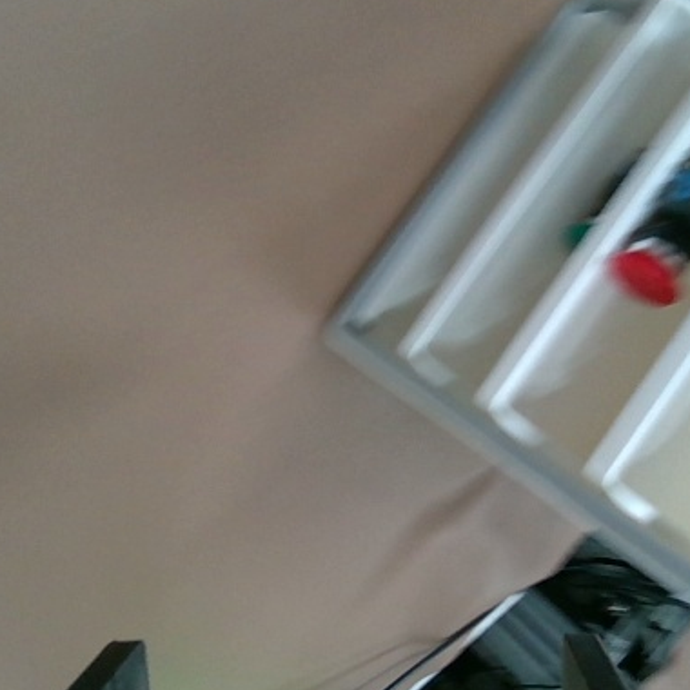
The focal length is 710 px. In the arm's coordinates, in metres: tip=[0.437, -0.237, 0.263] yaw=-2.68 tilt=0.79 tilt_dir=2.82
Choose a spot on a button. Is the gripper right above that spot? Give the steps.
Button: at (650, 271)
Where the gripper would land: (58, 264)
Gap right in the picture: about 0.235 m
Gap up in the picture: about -0.010 m
Picture right, in the arm's axes = (cos(yaw), sin(yaw)) = (cos(-2.68), sin(-2.68)) = (-0.895, -0.445)
Picture up, in the arm's axes = (-sin(yaw), cos(yaw)) = (0.445, -0.895)
Move = gap right * picture right + gap up * picture up = 0.235 * (-0.895, -0.445) + (-0.010) * (0.445, -0.895) = (-0.215, -0.096) m
Goal = tip + move = (0.437, -0.237) + (-0.215, -0.096) = (0.222, -0.333) m
Length of the move = sqrt((-0.215)^2 + (-0.096)^2) = 0.235 m
Lined up (within 0.02 m)? 0.235 >= 0.02, so no
